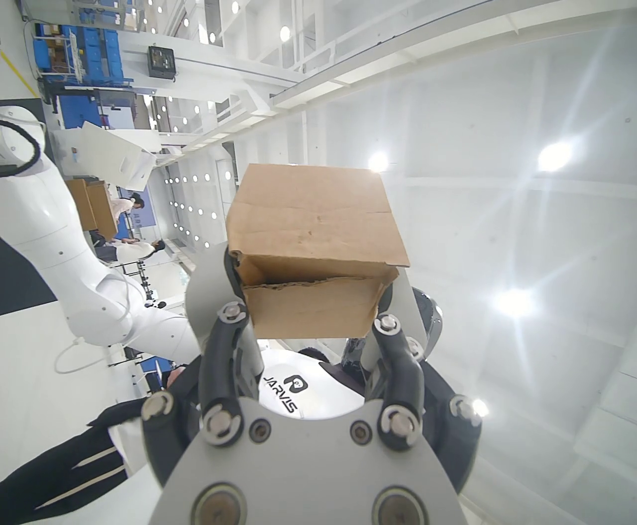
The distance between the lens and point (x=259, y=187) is 0.12 m.
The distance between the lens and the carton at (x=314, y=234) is 0.11 m.
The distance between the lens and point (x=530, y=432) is 4.35 m.
